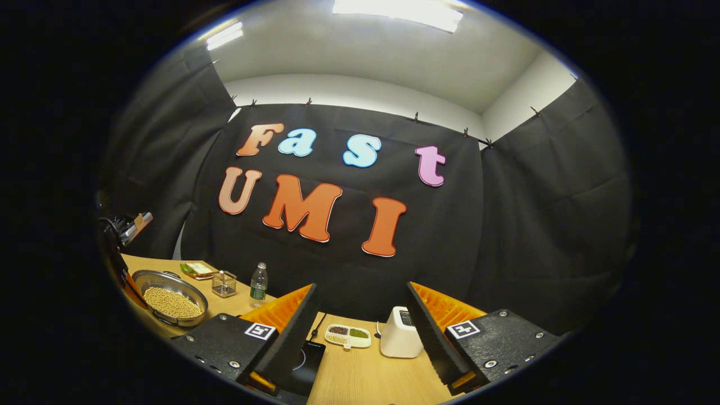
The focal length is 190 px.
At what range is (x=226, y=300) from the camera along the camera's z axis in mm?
430

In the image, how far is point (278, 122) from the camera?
0.892 metres

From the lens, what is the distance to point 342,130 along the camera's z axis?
0.866 metres

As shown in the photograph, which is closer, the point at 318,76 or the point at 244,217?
the point at 244,217

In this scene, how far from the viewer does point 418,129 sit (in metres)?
0.916

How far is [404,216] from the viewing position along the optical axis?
77.2 cm

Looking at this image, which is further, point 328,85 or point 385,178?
point 328,85

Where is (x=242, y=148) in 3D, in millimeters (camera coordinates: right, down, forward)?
(-675, -376, 812)

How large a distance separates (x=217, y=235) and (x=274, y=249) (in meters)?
0.362

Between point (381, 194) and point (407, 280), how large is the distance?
44.5 cm

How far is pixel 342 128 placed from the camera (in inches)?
34.28

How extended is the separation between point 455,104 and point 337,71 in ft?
5.632

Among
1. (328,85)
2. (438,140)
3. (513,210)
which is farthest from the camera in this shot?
(328,85)

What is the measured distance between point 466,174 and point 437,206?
29.1cm

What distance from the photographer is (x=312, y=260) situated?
71.6 cm

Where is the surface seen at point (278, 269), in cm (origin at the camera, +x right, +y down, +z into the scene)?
(-37.0, 31.5, 70.1)

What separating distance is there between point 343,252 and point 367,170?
1.383 ft

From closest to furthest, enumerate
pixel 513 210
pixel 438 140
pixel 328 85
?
pixel 513 210
pixel 438 140
pixel 328 85

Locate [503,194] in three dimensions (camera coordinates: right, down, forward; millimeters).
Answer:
(742, -75, 727)

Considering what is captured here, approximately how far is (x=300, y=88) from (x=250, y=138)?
1.654 metres

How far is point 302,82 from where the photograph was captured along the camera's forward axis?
1815mm

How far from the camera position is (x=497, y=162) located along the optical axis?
0.816 m

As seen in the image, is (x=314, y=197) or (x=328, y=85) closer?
(x=314, y=197)
